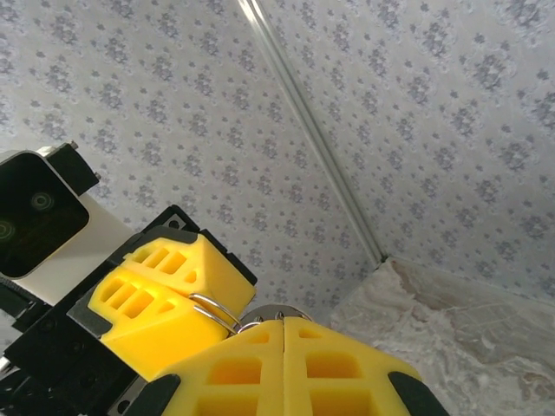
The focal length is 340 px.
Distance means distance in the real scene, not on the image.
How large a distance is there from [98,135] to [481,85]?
0.65 meters

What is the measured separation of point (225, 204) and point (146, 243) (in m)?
0.62

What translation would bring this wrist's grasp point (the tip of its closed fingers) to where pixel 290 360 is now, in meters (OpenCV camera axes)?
(0.001, -0.004, -0.024)

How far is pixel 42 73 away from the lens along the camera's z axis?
0.60m

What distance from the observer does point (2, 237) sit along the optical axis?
0.14m

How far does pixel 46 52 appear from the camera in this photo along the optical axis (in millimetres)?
596

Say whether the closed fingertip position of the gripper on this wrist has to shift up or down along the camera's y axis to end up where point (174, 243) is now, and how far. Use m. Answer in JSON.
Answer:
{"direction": "up", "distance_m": 0.021}

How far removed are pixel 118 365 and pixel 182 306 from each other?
0.08m

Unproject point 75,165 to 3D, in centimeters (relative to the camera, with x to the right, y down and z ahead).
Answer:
(-9.8, -2.0, 16.1)

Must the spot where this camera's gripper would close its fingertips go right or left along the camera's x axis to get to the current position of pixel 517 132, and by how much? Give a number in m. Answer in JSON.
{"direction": "right", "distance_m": 0.329}

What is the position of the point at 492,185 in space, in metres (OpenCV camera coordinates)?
(0.349, -0.037, 0.546)

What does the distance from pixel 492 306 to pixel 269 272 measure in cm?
47.5

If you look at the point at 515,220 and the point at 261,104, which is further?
the point at 261,104

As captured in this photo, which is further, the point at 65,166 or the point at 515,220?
the point at 515,220

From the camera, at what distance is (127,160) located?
67.1 centimetres

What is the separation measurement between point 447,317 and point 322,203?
385 millimetres

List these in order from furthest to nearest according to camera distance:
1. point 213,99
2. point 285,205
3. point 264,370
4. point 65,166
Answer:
1. point 285,205
2. point 213,99
3. point 65,166
4. point 264,370

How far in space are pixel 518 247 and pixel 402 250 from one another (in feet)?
1.04

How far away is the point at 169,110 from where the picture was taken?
697 mm

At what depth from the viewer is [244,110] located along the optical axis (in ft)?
2.52

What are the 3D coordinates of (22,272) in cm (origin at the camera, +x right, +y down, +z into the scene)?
(-10.8, 2.7, 14.0)

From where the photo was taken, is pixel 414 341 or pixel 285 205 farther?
pixel 285 205

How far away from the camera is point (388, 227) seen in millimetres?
872

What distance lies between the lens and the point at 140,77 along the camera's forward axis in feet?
2.19

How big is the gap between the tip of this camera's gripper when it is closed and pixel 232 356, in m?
0.02

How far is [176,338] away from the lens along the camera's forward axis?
0.348 feet

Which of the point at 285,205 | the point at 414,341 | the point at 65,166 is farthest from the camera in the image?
the point at 285,205
